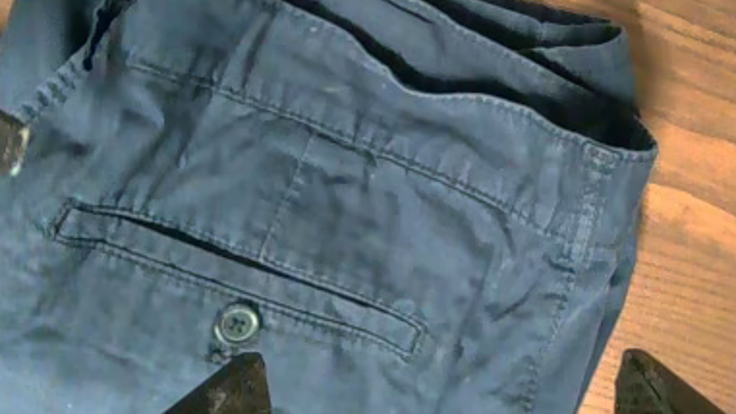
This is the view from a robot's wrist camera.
In this image, the depth of the surface at (588, 387) is roughly 26.4 cm.
The surface at (310, 173) is at a depth of 26.0 cm.
The photo places the surface at (650, 60) at a depth of 24.8 cm.
The surface at (28, 235) has a depth from the camera of 26.7 cm.
The camera is separated from the surface at (474, 240) by 25.5 cm.
